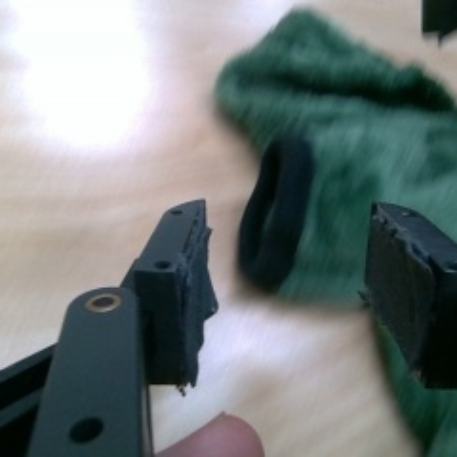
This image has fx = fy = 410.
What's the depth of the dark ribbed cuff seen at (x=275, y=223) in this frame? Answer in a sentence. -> It's 0.129m away.
